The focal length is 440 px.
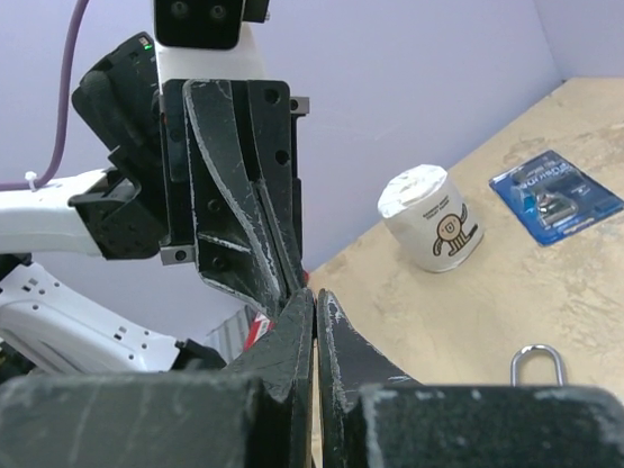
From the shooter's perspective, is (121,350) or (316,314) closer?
(316,314)

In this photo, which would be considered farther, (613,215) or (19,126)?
(19,126)

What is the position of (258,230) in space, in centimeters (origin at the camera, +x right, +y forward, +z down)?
(-2.3, 18.7, -0.2)

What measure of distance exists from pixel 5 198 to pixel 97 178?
0.089m

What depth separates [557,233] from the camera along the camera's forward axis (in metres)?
0.525

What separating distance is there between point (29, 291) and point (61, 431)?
50.9 cm

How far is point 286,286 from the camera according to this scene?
0.176 meters

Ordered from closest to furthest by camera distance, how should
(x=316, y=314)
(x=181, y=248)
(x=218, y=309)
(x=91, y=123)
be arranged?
(x=316, y=314), (x=181, y=248), (x=91, y=123), (x=218, y=309)

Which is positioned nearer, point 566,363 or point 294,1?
point 566,363

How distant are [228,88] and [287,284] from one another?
0.102 m

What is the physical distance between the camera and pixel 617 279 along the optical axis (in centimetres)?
43.3

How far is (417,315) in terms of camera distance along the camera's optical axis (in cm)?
56.1

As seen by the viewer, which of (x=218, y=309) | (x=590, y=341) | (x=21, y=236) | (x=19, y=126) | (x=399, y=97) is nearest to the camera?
(x=21, y=236)

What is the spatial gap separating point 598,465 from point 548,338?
46.1cm

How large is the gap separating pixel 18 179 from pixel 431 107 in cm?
68.0

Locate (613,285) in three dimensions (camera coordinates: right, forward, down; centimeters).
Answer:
(30.1, 43.1, 5.1)

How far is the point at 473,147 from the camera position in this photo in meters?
0.837

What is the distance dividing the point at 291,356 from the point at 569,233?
0.528m

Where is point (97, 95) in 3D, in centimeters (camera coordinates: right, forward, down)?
(-13.0, 27.0, -8.4)

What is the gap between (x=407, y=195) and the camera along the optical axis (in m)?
0.572

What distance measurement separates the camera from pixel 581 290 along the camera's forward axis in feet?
1.469

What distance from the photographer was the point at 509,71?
2.651ft

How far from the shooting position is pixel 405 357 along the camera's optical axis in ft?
1.703
